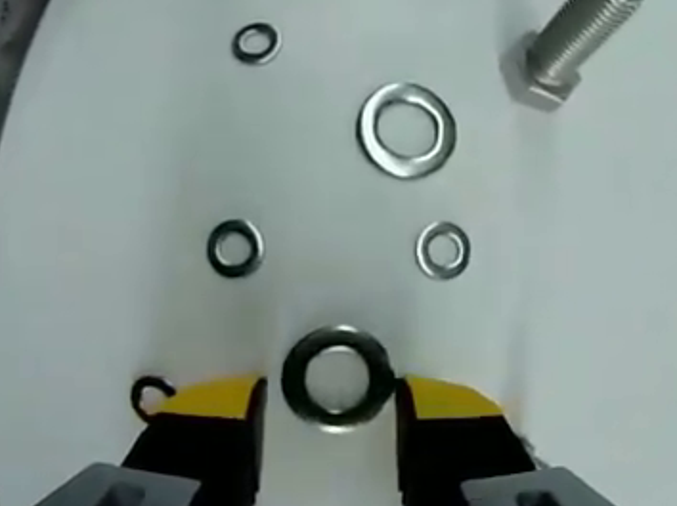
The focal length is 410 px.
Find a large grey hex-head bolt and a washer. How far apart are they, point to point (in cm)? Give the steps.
Large grey hex-head bolt: at (542, 65), depth ≈ 12.5 cm
Washer: at (398, 94), depth ≈ 14.3 cm
Gap in the image plane ≈ 5.3 cm
Depth gap = 14.3 - 12.5 = 1.8 cm
Distance = √(gap in the image plane² + depth gap²) = √(5.3² + 1.8²) = 5.6 cm
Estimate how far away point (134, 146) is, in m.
0.142
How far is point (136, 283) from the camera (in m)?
0.132
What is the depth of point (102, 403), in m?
0.123
